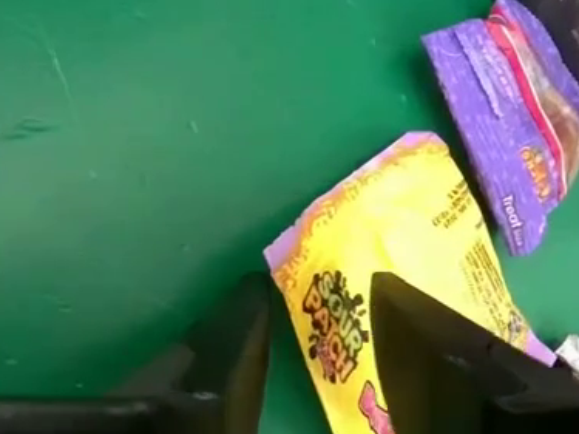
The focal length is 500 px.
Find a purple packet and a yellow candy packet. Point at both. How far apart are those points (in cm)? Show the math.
Purple packet: pixel (522, 118), depth: about 15.4 cm
Yellow candy packet: pixel (406, 232), depth: about 11.5 cm
Offset across the image: about 5.8 cm
Depth offset = 15.4 - 11.5 = 3.9 cm
Straight-line distance = sqrt(offset across the image^2 + depth offset^2) = sqrt(5.8^2 + 3.9^2) = 7.0 cm
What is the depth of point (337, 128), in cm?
13.4
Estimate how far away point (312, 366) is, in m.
0.100
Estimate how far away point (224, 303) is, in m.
0.083
